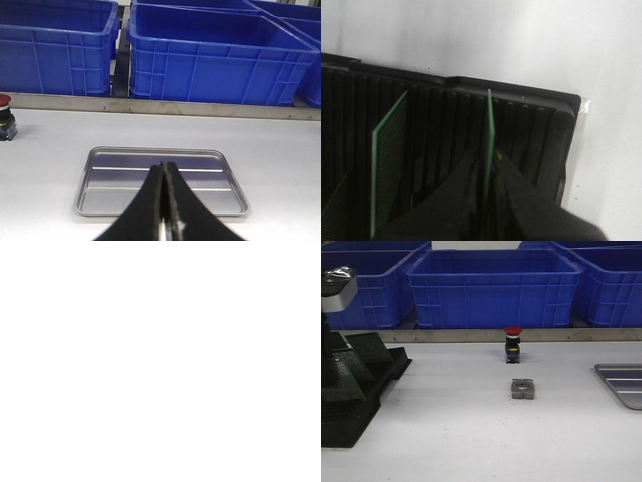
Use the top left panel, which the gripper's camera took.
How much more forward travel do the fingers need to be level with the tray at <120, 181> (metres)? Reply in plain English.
That'd be 0.217 m.
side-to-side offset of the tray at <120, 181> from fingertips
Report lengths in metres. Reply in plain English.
0.062 m left.
